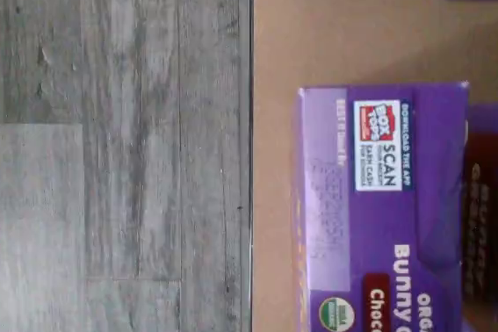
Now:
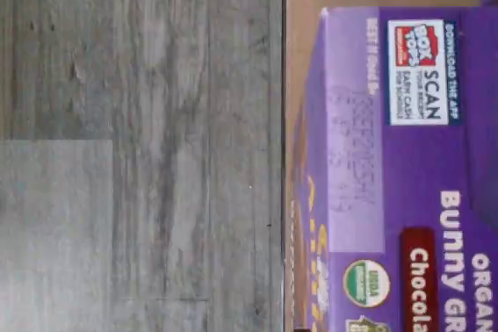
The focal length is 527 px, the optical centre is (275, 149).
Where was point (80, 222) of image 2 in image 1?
[52, 205]
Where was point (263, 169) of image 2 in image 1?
[234, 154]
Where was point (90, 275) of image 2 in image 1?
[64, 256]
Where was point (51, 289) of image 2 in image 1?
[26, 270]
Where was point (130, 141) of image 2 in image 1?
[100, 126]
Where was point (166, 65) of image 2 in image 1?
[135, 48]
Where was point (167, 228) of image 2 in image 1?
[139, 211]
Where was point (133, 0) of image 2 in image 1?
out of view
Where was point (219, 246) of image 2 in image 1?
[190, 228]
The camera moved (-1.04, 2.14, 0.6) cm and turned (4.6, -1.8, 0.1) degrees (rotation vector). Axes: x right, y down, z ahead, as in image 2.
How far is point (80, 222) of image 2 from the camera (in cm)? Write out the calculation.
In image 1: (52, 205)
Lens distortion: small
With the camera's turn undone = (52, 205) rotated by (-4.6, 1.8, -0.1) degrees = (69, 248)
Parallax in y = 248 - 222 = 26 px
Pixels from centre = 248 - 149 = 99 px
Depth = (focal length * move down - pixels from centre * move ahead) / parallax = (527 * 2.14 - 99 * 0.6) / 26 = (1127.78 - 59.4) / 26 = 1068.38 / 26 = 41.1 cm
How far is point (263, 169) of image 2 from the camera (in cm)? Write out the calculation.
In image 1: (234, 154)
Lens distortion: small
With the camera's turn undone = (234, 154) rotated by (-4.6, 1.8, -0.1) degrees = (251, 196)
Parallax in y = 196 - 169 = 27 px
Pixels from centre = 196 - 149 = 47 px
Depth = (focal length * move down - pixels from centre * move ahead) / parallax = (527 * 2.14 - 47 * 0.6) / 27 = (1127.78 - 28.2) / 27 = 1099.58 / 27 = 40.7 cm
